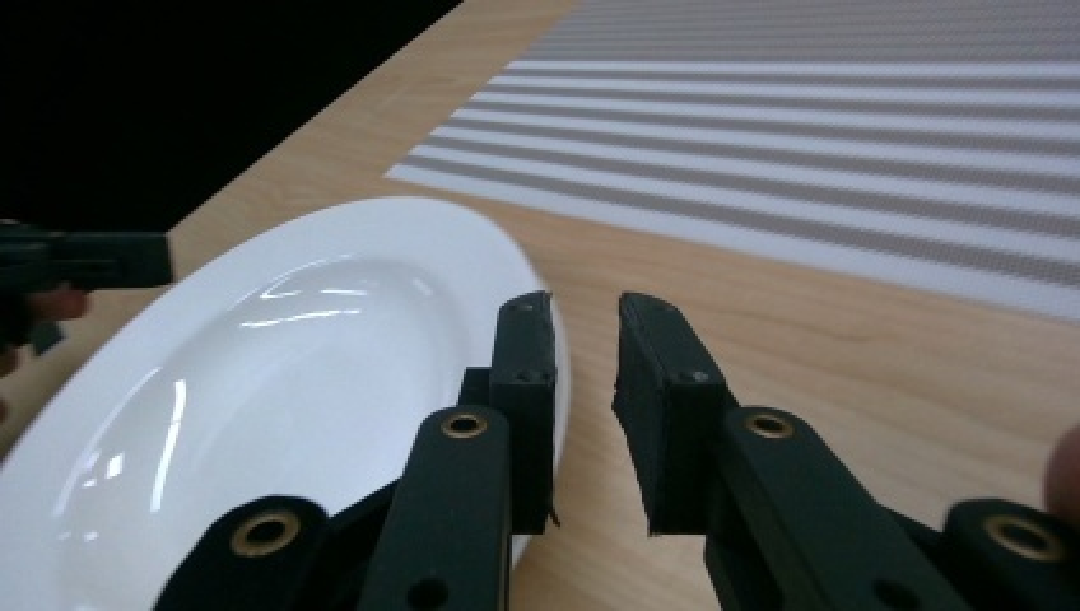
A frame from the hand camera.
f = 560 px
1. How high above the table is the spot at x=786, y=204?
0 millimeters.
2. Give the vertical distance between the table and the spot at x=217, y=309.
45 millimeters.
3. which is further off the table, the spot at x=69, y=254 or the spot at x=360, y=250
The spot at x=69, y=254.
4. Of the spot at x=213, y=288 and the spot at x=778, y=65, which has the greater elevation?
The spot at x=213, y=288.
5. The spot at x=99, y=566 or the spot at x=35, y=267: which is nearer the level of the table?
The spot at x=99, y=566.
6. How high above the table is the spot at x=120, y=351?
49 millimeters.
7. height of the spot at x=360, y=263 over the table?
44 millimeters.
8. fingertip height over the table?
89 millimeters.
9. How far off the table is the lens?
175 millimeters.
